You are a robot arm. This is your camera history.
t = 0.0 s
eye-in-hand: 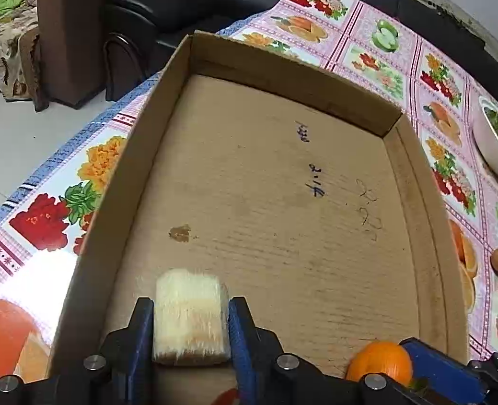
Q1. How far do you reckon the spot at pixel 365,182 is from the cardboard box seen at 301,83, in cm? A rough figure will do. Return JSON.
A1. {"estimate_cm": 10}

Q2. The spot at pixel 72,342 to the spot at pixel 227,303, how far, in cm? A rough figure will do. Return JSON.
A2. {"estimate_cm": 6}

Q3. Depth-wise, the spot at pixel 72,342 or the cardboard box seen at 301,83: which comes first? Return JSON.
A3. {"estimate": "spot at pixel 72,342"}

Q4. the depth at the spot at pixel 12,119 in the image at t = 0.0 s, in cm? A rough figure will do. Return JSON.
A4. {"estimate_cm": 109}

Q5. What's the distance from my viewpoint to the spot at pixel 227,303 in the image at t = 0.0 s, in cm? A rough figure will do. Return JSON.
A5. {"estimate_cm": 11}

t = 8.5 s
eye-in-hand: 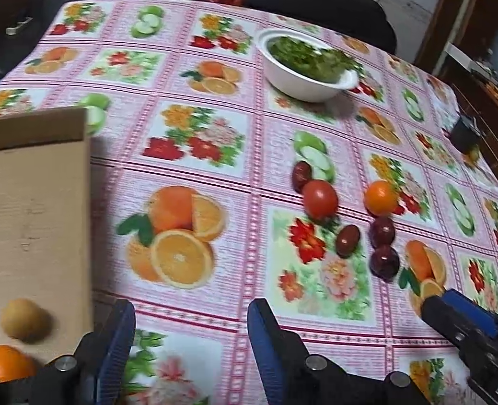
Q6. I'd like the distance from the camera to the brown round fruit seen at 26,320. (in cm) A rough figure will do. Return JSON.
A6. {"estimate_cm": 12}

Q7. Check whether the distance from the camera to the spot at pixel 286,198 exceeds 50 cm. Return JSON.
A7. {"estimate": false}

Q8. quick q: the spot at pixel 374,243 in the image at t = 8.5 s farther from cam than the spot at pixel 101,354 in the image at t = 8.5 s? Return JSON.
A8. {"estimate": true}

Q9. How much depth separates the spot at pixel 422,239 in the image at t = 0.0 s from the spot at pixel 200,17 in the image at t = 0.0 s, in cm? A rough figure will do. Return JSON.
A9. {"estimate_cm": 91}

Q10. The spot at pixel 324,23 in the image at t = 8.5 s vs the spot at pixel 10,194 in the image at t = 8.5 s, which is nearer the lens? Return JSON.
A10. {"estimate": "spot at pixel 10,194 in the image at t = 8.5 s"}

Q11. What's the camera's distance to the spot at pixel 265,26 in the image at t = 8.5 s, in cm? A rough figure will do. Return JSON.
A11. {"estimate_cm": 44}

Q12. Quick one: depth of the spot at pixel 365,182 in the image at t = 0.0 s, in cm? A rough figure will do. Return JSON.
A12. {"estimate_cm": 22}

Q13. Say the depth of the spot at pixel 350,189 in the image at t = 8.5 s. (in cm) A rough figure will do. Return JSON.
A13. {"estimate_cm": 30}

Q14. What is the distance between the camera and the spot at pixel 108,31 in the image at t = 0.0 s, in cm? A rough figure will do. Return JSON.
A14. {"estimate_cm": 101}

